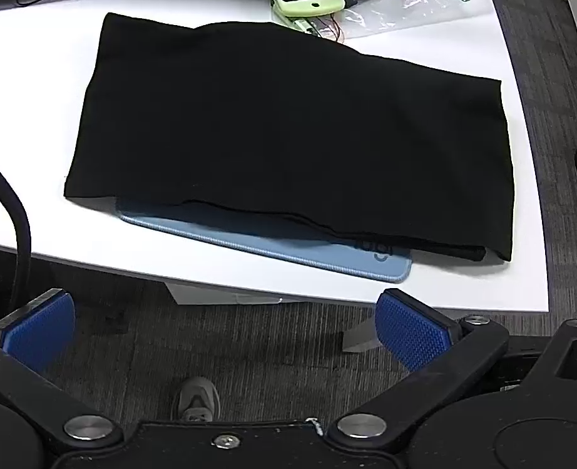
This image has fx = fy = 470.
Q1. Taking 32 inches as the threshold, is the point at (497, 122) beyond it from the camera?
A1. no

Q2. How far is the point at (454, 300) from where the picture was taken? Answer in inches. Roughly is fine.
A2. 18

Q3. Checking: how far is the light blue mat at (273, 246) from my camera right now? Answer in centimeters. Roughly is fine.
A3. 44

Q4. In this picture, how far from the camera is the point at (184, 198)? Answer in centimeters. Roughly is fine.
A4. 41

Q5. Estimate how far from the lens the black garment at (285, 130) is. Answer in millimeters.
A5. 452

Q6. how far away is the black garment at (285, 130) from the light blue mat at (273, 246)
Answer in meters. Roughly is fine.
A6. 0.11

